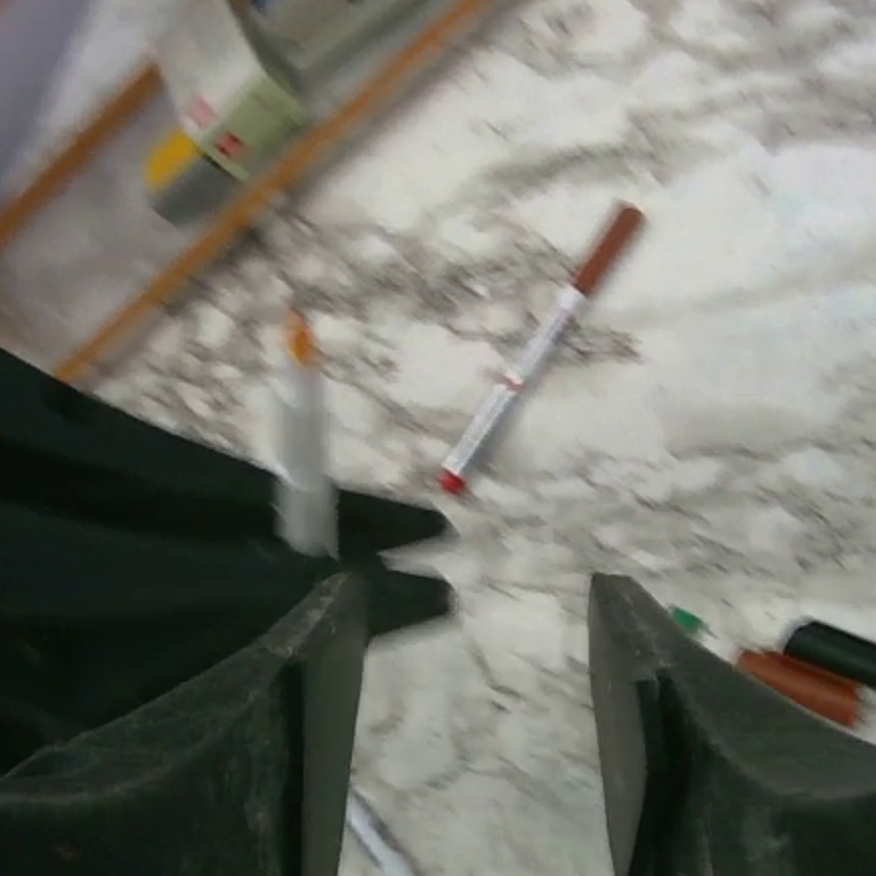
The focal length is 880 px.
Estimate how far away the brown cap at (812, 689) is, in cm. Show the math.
Physical size ≈ 3.9 cm
Endpoints: (738, 657), (857, 708)
Size in pixels = sqrt((857 - 738)^2 + (708 - 657)^2) = 129 px
Depth = focal length * physical size / size in pixels = 880 * 3.9 / 129 = 26.6 cm
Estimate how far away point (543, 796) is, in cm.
31.6
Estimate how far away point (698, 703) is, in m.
0.089
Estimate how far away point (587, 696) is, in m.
0.320
